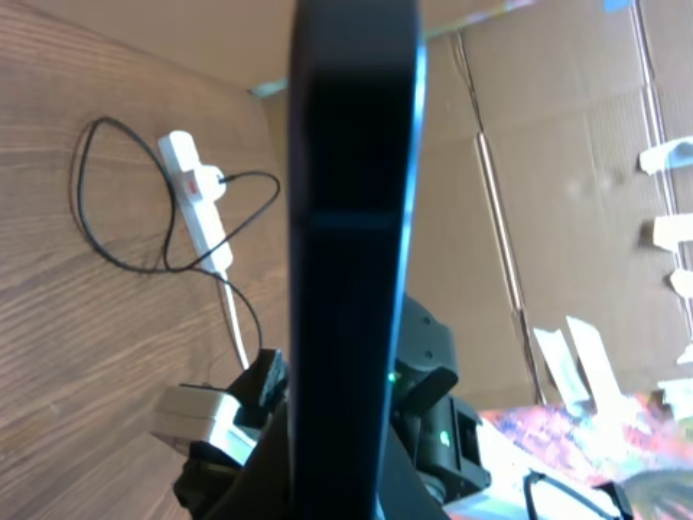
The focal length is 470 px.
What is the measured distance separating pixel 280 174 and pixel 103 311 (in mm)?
645

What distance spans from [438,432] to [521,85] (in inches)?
33.10

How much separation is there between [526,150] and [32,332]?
91.3 centimetres

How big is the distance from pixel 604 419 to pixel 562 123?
63.1cm

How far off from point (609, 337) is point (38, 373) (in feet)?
3.352

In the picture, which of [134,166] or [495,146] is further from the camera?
[495,146]

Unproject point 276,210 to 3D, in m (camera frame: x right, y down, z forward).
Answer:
(-0.151, -0.106, 0.995)

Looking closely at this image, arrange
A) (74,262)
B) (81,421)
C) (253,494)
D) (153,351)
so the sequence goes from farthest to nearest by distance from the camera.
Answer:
(153,351) > (74,262) > (81,421) > (253,494)

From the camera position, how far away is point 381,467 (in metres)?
0.068

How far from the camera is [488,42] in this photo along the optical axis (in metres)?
0.962

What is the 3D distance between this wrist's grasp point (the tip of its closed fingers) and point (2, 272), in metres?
0.400

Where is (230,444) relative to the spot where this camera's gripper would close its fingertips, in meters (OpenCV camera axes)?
(-0.046, 0.051, 0.117)

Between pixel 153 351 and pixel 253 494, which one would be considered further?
pixel 153 351

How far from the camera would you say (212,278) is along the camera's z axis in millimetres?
694

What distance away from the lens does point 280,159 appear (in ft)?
3.534

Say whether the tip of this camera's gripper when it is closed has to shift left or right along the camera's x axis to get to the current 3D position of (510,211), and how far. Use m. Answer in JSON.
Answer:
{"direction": "right", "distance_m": 0.347}

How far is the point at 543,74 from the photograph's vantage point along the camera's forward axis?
3.118ft

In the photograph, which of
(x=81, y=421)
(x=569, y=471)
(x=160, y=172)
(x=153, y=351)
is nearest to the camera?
(x=81, y=421)

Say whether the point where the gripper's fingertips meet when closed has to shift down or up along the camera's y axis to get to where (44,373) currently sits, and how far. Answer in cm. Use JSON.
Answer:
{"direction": "down", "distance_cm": 6.6}

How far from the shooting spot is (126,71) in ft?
1.972

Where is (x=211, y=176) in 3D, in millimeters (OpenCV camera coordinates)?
(-189, -116, 644)

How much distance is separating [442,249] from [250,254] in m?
0.437

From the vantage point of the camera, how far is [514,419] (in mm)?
1074

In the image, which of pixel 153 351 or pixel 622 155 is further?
pixel 622 155

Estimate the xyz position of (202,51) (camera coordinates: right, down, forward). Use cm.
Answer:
(-22.3, -32.3, 71.0)

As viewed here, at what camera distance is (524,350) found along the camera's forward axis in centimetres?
104.3

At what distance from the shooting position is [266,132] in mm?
1040
